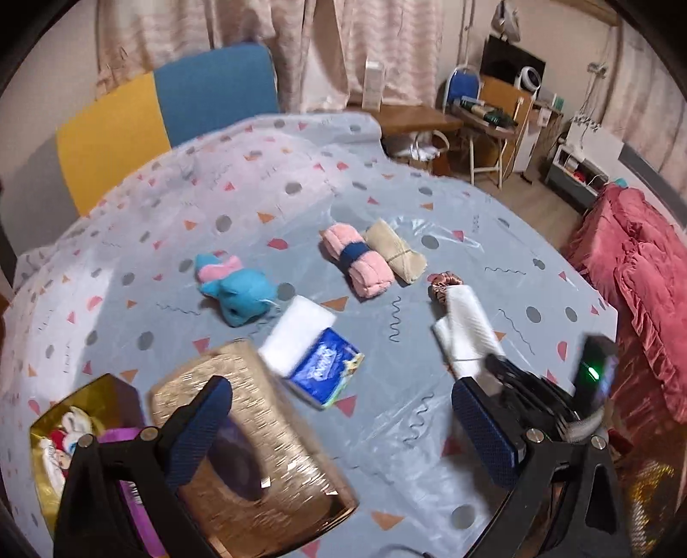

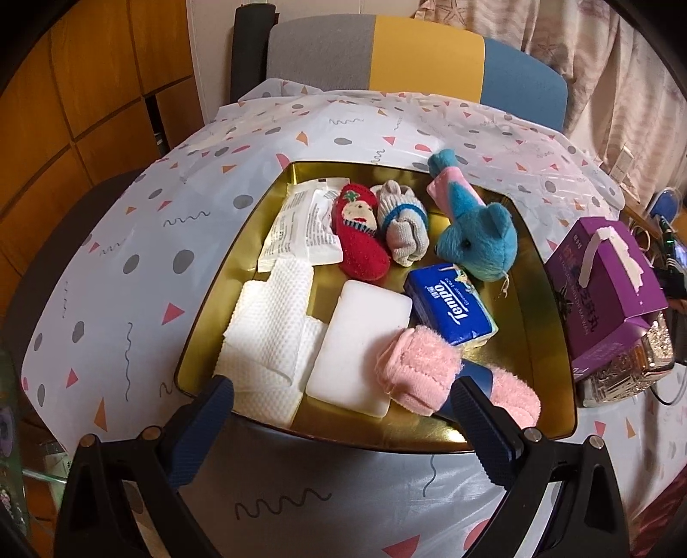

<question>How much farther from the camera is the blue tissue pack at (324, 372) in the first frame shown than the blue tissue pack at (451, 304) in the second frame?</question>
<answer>7.2 centimeters.</answer>
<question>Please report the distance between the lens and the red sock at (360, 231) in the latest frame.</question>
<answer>23.1 centimeters.</answer>
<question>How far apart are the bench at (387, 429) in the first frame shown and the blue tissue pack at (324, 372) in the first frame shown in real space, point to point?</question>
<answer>9.3 centimeters.</answer>
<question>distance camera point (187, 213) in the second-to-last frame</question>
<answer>44.7 centimeters.</answer>
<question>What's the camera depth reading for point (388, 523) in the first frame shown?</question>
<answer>19.2 centimeters.</answer>
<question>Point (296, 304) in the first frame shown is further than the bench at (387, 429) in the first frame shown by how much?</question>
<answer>6.1 centimeters.</answer>
